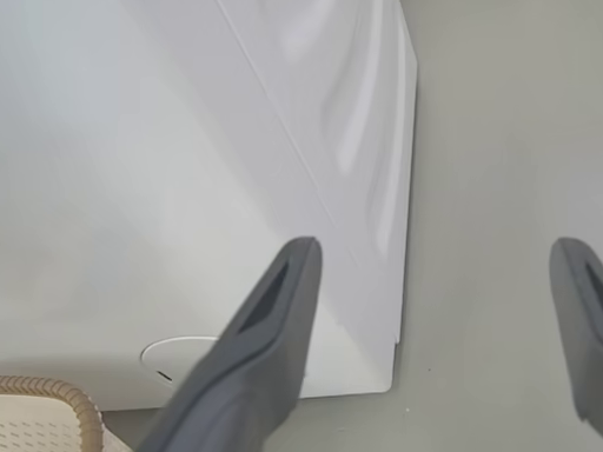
<question>Let me know the depth of the washing machine located at (75,34). [meters]</question>
<answer>Approx. 0.194 meters.</answer>
<question>Depth to the spot at pixel (409,301), please. [meters]</question>
<answer>Approx. 0.469 meters.</answer>
<question>The washing machine located at (75,34) to the spot at pixel (105,361), how far, in meters?</question>
<answer>Approx. 0.267 meters.</answer>
